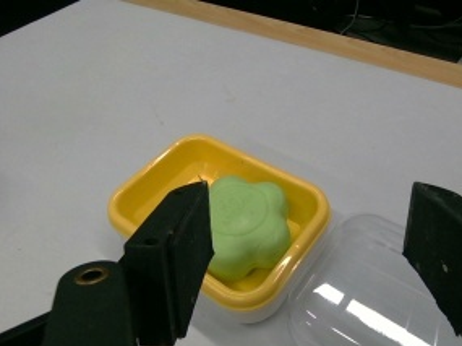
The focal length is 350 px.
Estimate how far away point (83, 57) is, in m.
0.424
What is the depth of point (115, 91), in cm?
37.2
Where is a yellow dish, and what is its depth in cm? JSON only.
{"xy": [198, 158], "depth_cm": 26.9}
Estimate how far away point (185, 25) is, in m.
0.460
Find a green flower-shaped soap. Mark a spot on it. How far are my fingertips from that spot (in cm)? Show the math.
Where the fingertips would meet: pixel (306, 215), depth: about 11.2 cm
Green flower-shaped soap: pixel (248, 208), depth: about 20.4 cm
Ahead = object depth - fingertip depth = 20.4 - 11.2 = 9.2 cm
Right of the fingertips: about -2.6 cm
Down from the fingertips: about 0.2 cm
Straight-line distance = sqrt(ahead^2 + right^2 + down^2) = sqrt(9.2^2 + (-2.6)^2 + 0.2^2) = 9.6 cm
